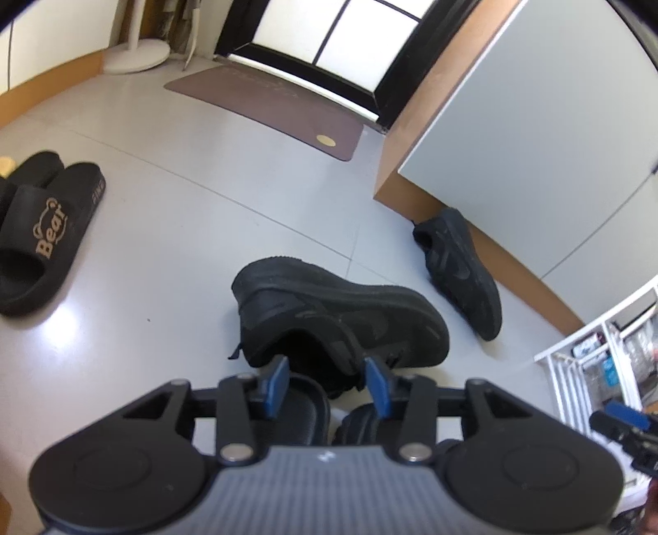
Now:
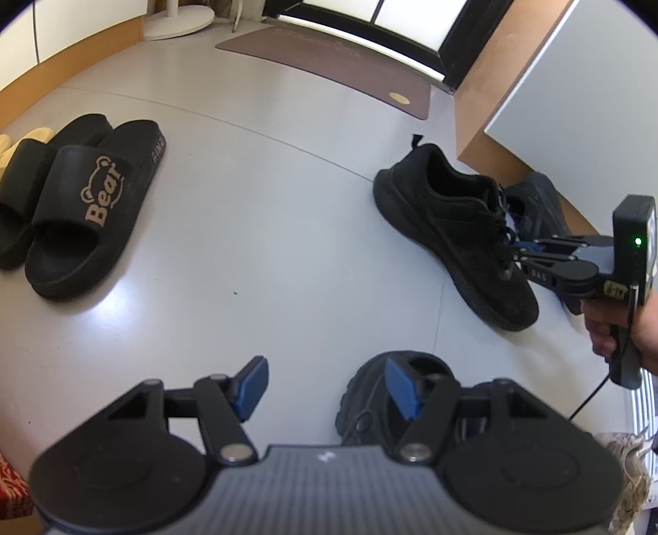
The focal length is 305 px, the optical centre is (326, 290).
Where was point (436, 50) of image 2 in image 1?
[372, 90]
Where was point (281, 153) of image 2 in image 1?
[201, 198]
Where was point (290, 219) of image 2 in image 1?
[200, 258]
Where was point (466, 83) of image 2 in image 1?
[397, 123]
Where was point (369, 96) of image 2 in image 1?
[296, 139]
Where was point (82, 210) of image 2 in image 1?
[33, 243]
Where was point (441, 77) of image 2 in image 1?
[375, 117]
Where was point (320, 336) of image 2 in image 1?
[216, 358]
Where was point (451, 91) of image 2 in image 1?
[384, 131]
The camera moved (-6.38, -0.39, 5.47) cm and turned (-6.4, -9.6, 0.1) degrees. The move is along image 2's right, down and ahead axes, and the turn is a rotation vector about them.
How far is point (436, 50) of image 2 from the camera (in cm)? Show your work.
In image 1: (372, 90)
Lens distortion: too large to triangulate
Estimated depth ≈ 72.8 cm
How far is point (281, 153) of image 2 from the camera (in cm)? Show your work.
In image 1: (201, 198)
Lens distortion: too large to triangulate
Estimated depth ≈ 40.7 cm
